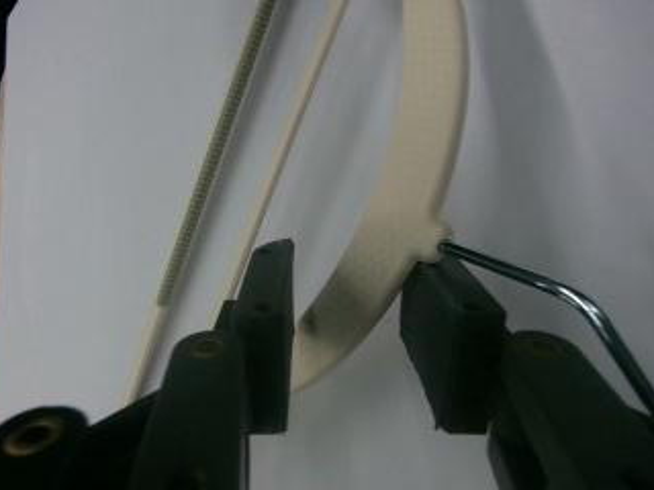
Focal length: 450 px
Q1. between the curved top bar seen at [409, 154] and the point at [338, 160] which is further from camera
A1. The point at [338, 160] is deeper.

